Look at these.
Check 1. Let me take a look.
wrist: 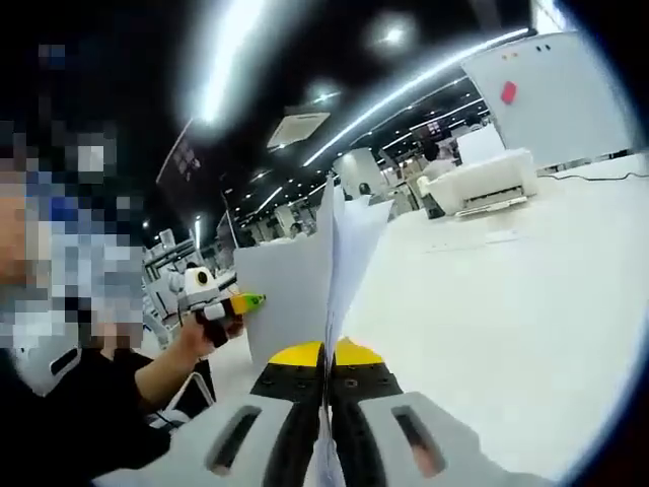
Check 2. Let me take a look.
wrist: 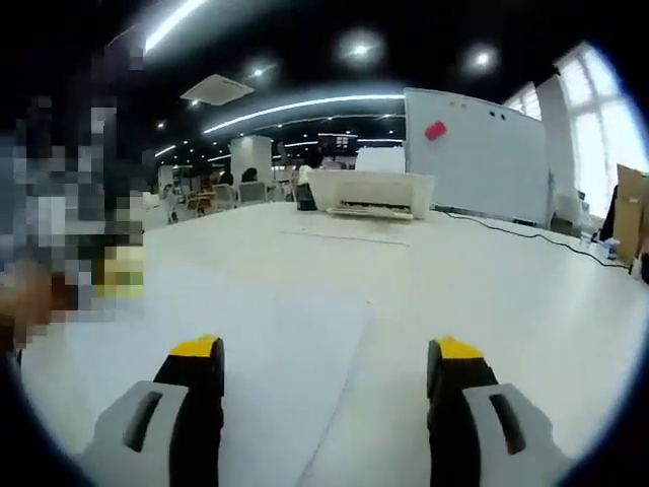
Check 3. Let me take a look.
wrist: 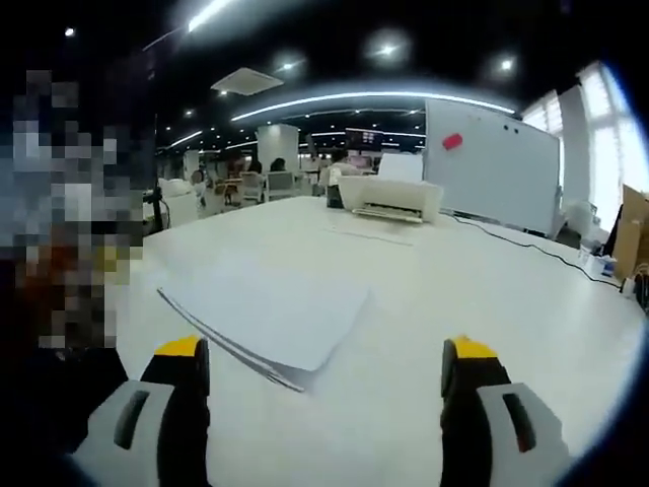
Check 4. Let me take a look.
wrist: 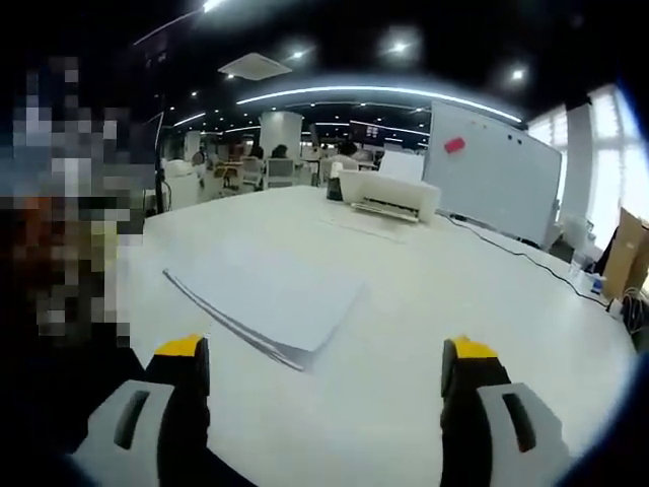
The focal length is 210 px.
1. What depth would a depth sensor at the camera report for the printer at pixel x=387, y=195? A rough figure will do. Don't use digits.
eighty-two centimetres
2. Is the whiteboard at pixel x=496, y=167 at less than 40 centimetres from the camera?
no
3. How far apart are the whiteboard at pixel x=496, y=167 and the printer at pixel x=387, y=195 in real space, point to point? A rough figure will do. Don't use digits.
sixty-eight centimetres
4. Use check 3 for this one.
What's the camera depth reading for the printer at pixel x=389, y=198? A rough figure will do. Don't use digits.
eighty centimetres
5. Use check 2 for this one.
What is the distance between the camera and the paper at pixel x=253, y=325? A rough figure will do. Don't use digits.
sixteen centimetres
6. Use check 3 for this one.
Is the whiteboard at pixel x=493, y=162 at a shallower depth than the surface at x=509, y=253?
no
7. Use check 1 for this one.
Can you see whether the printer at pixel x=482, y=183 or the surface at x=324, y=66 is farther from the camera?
the surface at x=324, y=66
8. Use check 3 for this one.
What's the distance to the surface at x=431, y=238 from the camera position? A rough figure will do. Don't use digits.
fifty-eight centimetres
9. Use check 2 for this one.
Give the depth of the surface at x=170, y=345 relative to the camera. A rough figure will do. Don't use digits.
twelve centimetres
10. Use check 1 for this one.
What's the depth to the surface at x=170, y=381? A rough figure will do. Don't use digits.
twenty-seven centimetres
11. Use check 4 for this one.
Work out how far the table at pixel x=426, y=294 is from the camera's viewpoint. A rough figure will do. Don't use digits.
thirty-three centimetres
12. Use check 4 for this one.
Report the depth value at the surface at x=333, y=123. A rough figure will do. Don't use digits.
four hundred ninety-eight centimetres
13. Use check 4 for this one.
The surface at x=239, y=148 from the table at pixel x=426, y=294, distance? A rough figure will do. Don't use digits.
five hundred sixty-seven centimetres
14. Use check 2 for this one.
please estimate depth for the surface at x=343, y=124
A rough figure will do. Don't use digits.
four hundred seventy-eight centimetres
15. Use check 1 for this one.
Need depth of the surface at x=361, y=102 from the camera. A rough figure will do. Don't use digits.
three hundred twenty-one centimetres
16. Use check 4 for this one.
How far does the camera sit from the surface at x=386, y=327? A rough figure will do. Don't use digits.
twenty-five centimetres
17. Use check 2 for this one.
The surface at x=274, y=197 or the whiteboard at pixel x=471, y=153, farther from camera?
the surface at x=274, y=197
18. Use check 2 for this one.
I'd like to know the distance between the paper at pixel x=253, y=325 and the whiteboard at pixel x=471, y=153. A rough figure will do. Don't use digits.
one hundred nine centimetres
